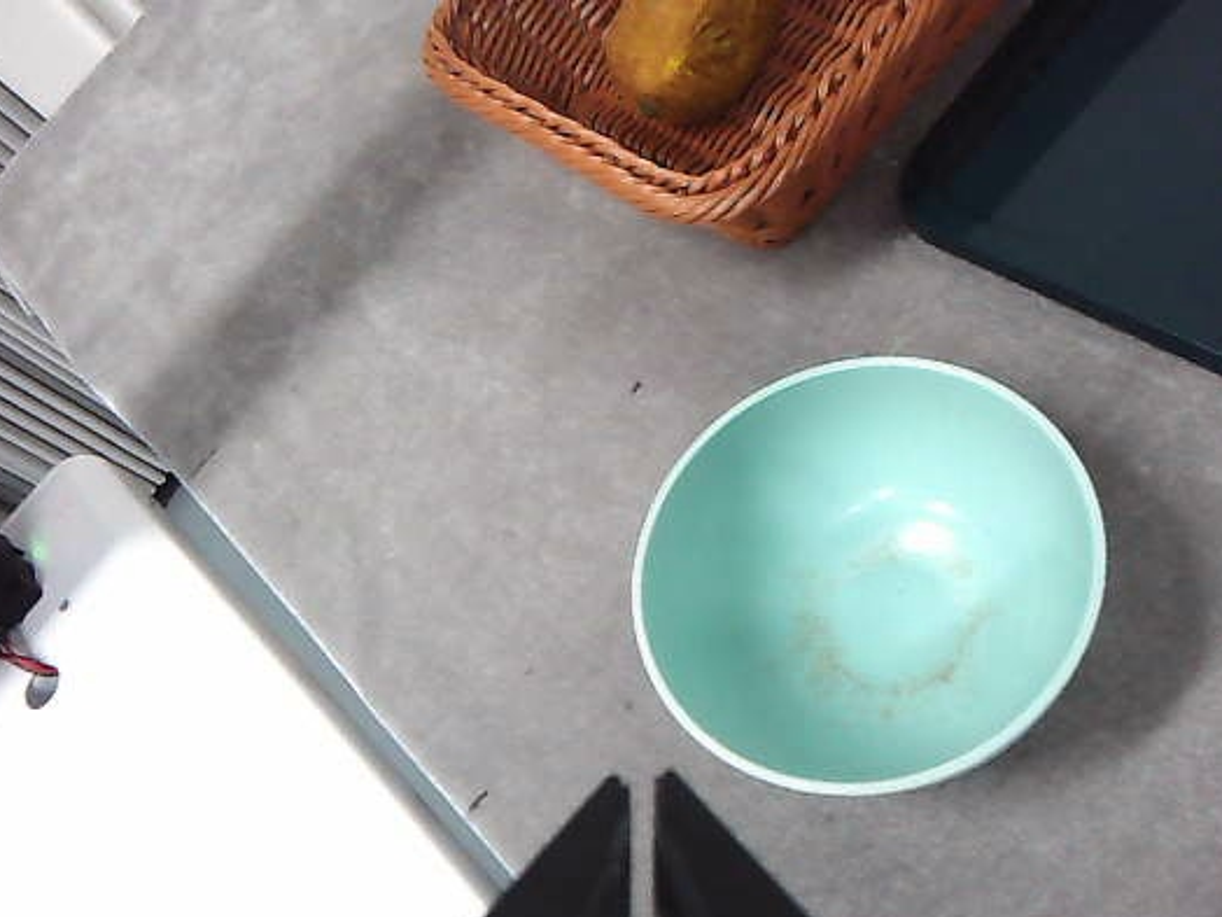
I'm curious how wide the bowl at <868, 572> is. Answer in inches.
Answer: 4.8 inches
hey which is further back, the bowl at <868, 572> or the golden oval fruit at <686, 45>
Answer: the golden oval fruit
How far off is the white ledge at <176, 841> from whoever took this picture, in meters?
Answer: 0.389 meters
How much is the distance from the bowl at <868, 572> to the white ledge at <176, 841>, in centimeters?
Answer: 26.9 centimeters
